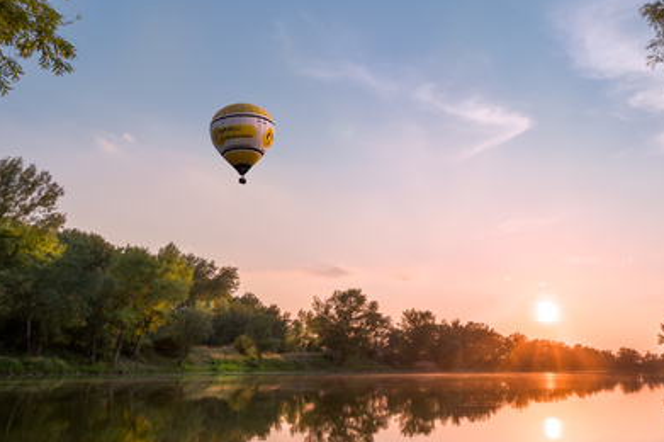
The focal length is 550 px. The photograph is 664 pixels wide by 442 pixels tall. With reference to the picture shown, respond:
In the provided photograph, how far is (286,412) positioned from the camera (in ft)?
59.2

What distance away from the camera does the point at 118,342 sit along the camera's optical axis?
4654cm

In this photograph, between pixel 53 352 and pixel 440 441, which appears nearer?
pixel 440 441

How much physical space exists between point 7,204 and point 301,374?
28899 millimetres

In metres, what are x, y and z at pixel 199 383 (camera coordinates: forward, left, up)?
(35.85, 7.74, -9.99)

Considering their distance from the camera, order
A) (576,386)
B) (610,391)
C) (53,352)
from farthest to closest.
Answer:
(53,352) > (576,386) > (610,391)

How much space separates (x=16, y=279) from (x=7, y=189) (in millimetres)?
5870

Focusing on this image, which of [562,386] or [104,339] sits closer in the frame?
[562,386]

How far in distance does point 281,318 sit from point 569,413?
198 feet

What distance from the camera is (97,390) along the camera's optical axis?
2566 cm

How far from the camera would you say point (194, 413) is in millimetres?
16920

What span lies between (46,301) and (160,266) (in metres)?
7.86

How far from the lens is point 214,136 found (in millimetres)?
14319

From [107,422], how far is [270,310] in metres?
57.6

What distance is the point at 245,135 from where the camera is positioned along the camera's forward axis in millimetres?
13650

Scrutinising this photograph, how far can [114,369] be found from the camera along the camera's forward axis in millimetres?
44772

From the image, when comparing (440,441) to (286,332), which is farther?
(286,332)

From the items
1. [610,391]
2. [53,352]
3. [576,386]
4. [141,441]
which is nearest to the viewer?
[141,441]

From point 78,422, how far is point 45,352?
3509 cm

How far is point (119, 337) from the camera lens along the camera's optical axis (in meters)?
46.8

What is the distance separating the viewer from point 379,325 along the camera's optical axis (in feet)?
259

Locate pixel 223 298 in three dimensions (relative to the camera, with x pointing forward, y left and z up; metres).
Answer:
(83.17, 14.69, -11.14)

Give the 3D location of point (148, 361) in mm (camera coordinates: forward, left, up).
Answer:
(51251, 15230, -12159)
